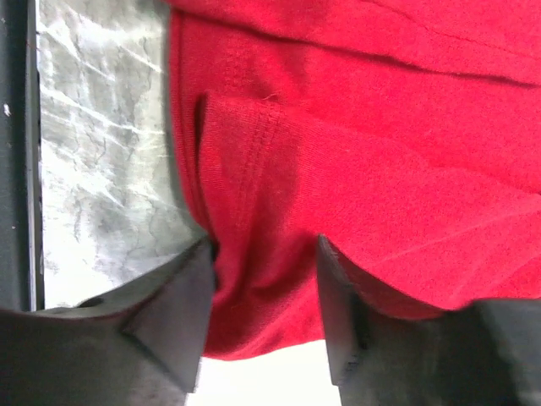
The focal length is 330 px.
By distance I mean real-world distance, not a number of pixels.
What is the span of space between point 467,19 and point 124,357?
172 millimetres

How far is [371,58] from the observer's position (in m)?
0.136

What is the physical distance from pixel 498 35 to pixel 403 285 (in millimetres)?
134

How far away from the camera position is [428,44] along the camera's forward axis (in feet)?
0.451

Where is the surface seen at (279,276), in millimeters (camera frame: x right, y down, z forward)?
(1, 34, 152)

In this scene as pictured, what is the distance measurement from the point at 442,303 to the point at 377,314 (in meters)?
0.176

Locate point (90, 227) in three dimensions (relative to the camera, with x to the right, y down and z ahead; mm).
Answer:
(-74, 10, 131)

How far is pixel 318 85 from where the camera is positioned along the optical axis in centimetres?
13.2

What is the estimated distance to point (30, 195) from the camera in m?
0.119

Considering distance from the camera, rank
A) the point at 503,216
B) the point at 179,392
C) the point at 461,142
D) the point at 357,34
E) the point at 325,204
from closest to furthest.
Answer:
the point at 179,392, the point at 357,34, the point at 325,204, the point at 461,142, the point at 503,216

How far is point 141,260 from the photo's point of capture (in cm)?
14.4

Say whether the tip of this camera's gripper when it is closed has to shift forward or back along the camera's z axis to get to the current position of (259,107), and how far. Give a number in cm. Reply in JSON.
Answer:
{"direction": "back", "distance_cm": 2.5}

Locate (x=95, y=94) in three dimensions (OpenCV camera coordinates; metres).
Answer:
(-0.063, -0.037, 0.113)

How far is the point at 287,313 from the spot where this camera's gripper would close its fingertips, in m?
0.037

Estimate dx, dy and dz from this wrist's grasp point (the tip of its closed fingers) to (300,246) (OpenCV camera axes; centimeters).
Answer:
(1.6, 0.2, 0.2)

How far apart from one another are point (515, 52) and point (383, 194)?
0.296 feet

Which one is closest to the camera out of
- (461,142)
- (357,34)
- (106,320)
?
(106,320)

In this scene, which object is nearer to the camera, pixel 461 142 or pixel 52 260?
pixel 52 260

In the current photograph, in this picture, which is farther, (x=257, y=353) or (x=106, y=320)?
(x=257, y=353)

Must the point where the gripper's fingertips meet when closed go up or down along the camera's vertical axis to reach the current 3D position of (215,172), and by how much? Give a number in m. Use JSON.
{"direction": "up", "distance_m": 0.029}

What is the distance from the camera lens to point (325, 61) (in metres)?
0.129

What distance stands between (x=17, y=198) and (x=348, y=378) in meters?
0.124

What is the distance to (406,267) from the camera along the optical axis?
0.625ft

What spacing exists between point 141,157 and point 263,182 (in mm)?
48

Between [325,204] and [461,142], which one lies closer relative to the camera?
[325,204]

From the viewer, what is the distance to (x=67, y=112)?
0.370 feet

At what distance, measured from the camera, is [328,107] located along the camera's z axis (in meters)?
0.138
